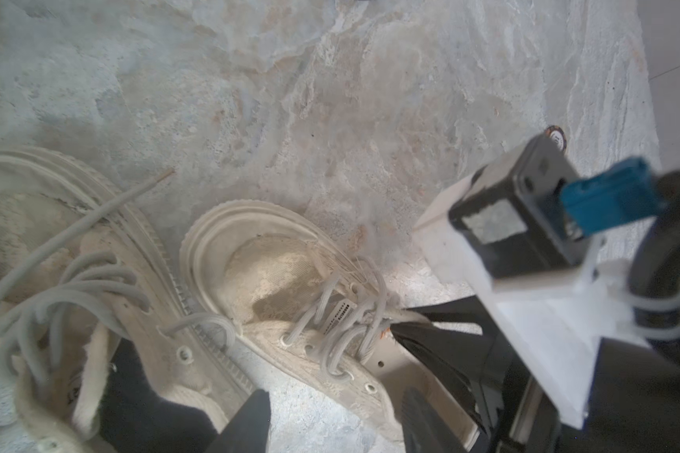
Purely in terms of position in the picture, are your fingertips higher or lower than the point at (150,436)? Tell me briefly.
In the picture, the fingertips appear higher than the point at (150,436).
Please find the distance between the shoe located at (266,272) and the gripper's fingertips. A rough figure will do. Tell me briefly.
approx 4 inches
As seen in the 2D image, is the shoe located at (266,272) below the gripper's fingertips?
no
